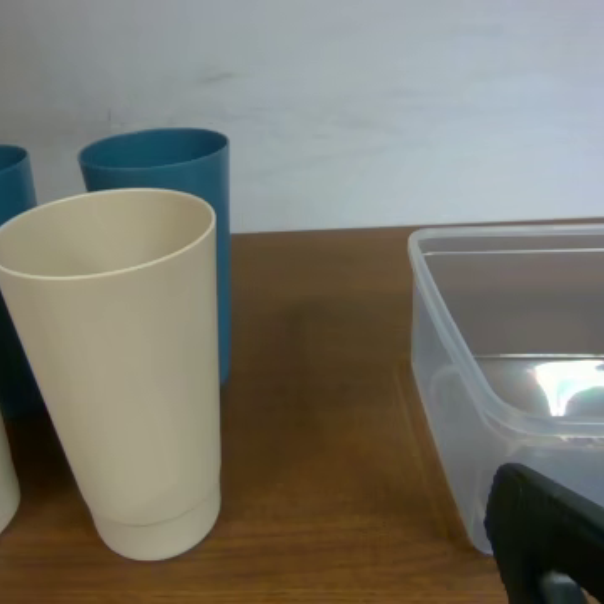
If the arm reached for the image centre instead of the container @ [591, 336], which way would it be off from the container @ [591, 336], right or left?
left
To centre the blue cup @ [192, 166] in view, should the wrist camera pan right or left?
left
